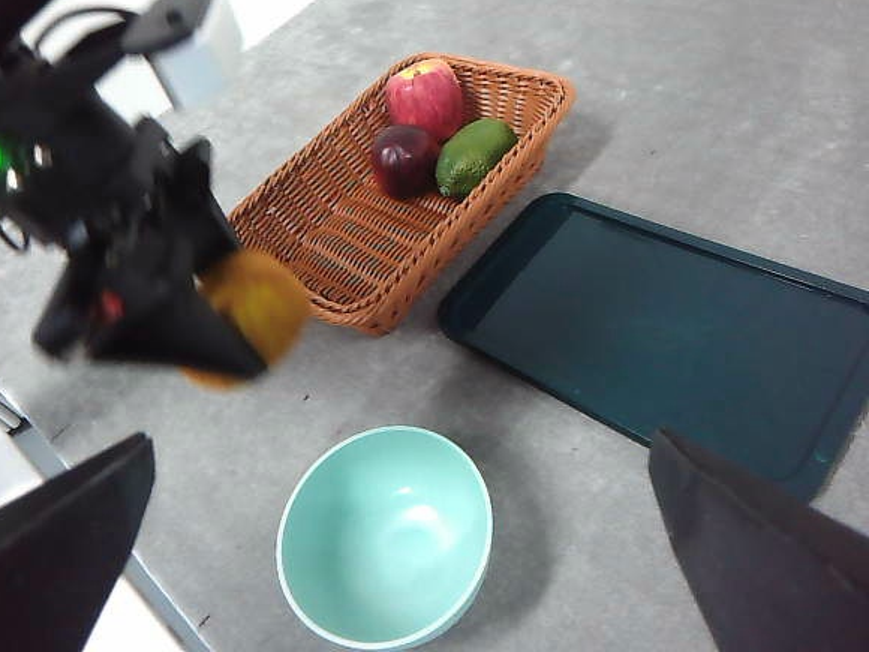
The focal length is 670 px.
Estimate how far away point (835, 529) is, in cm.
8.5
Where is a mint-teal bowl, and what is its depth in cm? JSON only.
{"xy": [384, 538], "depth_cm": 41.2}
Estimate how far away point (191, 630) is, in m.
0.42
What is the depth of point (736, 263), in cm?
47.1
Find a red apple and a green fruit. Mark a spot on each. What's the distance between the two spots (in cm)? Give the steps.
Red apple: pixel (424, 96), depth ≈ 59.1 cm
Green fruit: pixel (474, 150), depth ≈ 54.3 cm
Offset in the image plane ≈ 6.9 cm
Depth offset = 59.1 - 54.3 = 4.8 cm
Total distance = √(offset in the image plane² + depth offset²) = √(6.9² + 4.8²) = 8.4 cm
